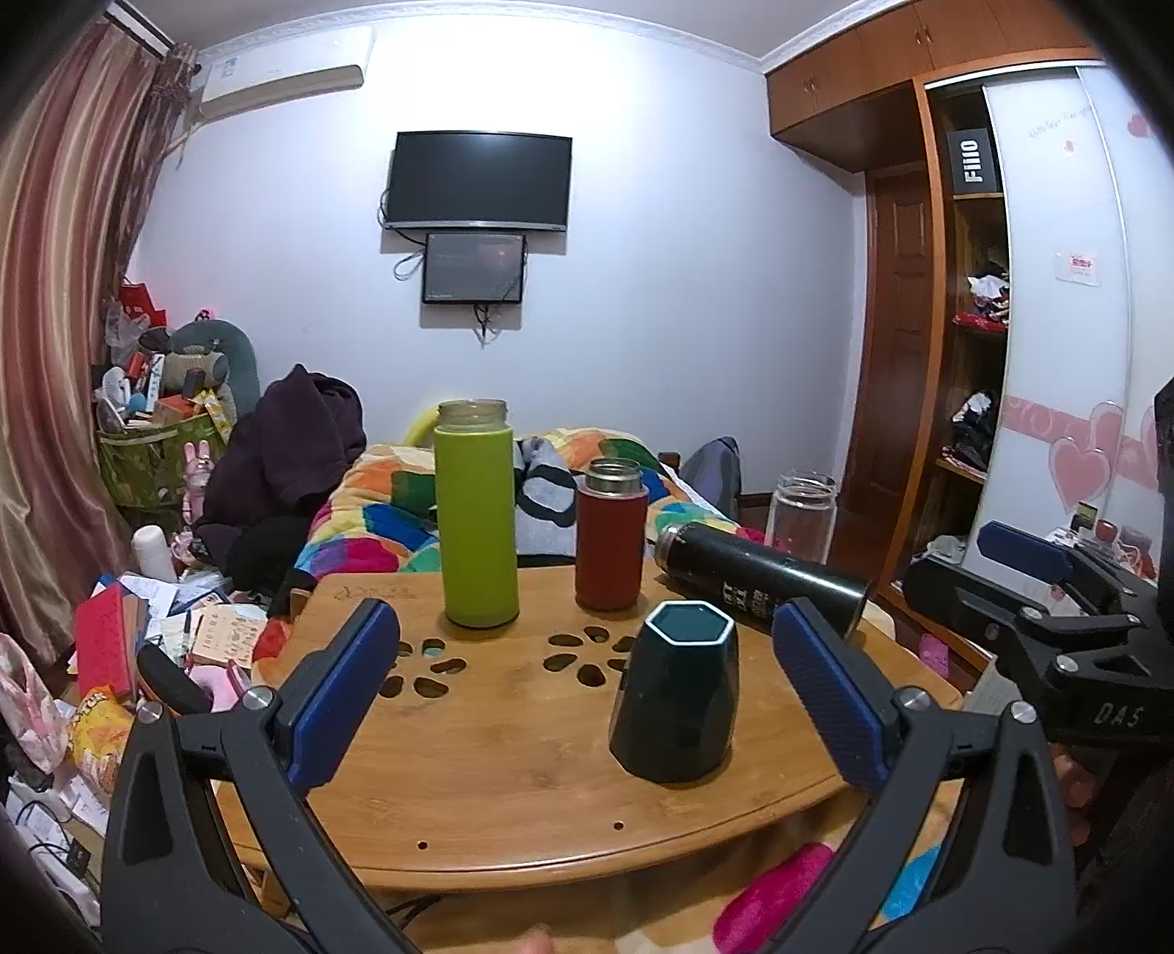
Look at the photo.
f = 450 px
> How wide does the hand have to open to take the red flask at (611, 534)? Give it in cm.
6 cm or so.
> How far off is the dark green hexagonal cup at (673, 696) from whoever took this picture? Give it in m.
I'd say 0.20 m.
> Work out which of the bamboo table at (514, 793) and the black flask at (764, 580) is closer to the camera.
The bamboo table sits closer.
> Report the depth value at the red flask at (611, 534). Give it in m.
0.37 m.
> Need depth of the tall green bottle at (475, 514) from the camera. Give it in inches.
I'd say 13 in.
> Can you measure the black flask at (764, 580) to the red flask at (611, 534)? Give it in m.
Around 0.14 m, point to point.
